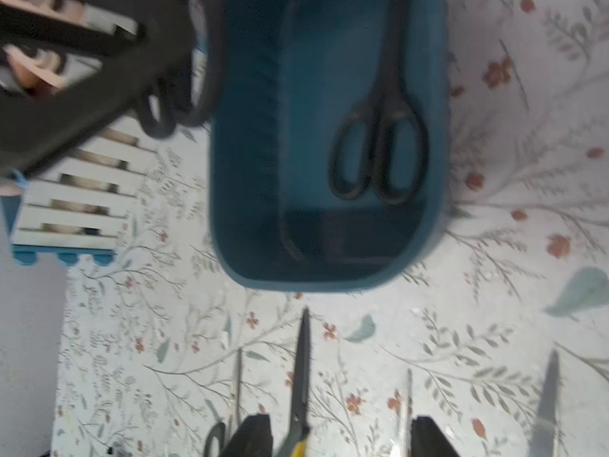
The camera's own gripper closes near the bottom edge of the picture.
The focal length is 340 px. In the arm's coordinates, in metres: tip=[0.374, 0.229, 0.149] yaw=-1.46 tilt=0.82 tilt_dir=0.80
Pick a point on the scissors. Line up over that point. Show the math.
Scissors: at (386, 107)
Where the gripper would land: (462, 363)
Offset right in the image ≈ -0.041 m
Offset up in the image ≈ 0.158 m
Image right, in the arm's axes = (cos(yaw), sin(yaw)) = (cos(-1.46), sin(-1.46)) = (0.111, -0.994)
Image up, in the arm's axes = (-sin(yaw), cos(yaw)) = (0.994, 0.111)
Move = offset right × image right + offset up × image up = -0.041 × (0.111, -0.994) + 0.158 × (0.994, 0.111) = (0.153, 0.058) m
Target = tip + move = (0.374, 0.229) + (0.153, 0.058) = (0.527, 0.287) m
Length of the move = √(0.153² + 0.058²) = 0.164 m
Lined up already (within 0.02 m)? 0.164 ≥ 0.02, so no
